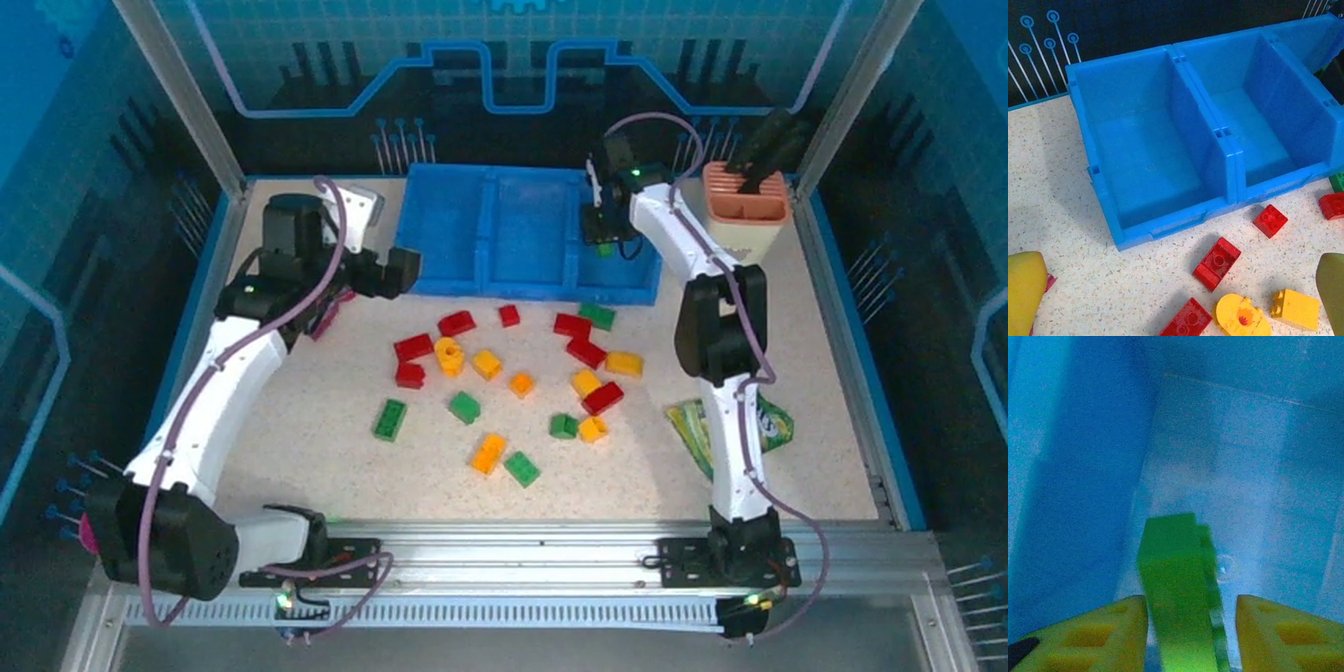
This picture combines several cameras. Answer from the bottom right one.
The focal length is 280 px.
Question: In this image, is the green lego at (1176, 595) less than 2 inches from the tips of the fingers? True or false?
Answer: true

